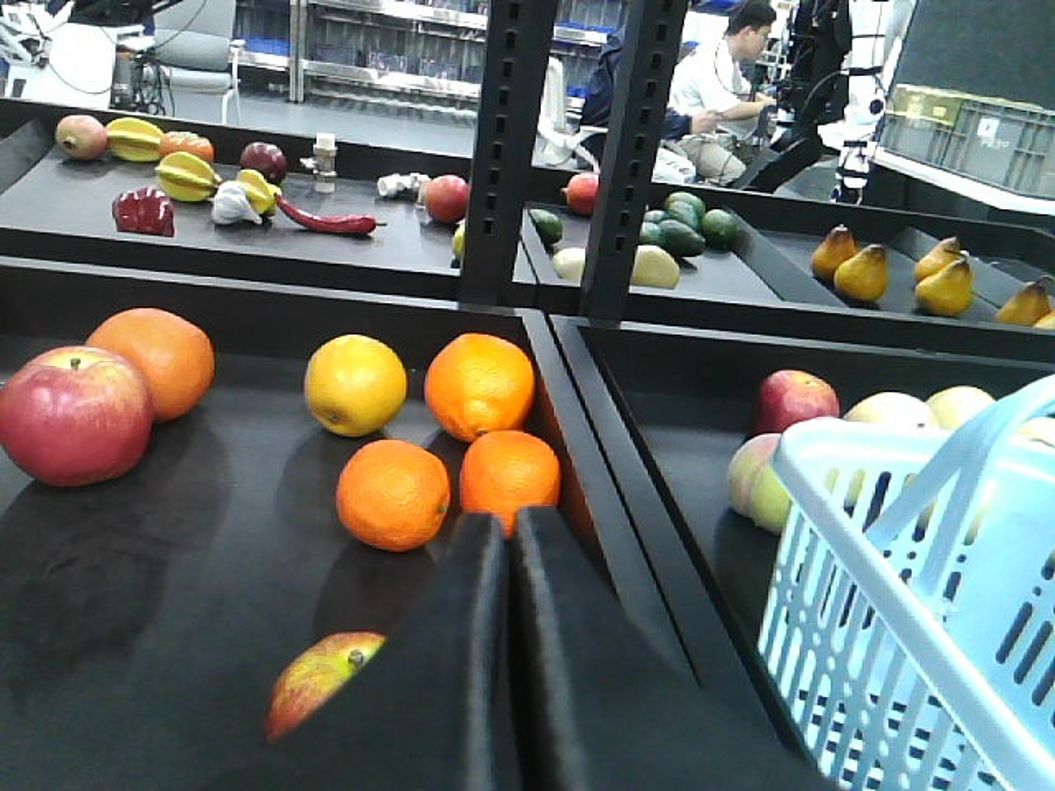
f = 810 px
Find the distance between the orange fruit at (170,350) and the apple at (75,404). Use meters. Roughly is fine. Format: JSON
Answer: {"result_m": 0.11}
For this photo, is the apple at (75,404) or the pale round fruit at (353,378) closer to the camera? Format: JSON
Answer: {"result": "apple"}
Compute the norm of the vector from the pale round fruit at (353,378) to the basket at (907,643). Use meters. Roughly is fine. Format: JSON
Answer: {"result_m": 0.44}
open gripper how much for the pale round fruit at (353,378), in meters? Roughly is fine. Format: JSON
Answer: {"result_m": 0.08}
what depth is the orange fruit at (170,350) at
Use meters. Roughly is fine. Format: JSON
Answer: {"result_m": 0.63}
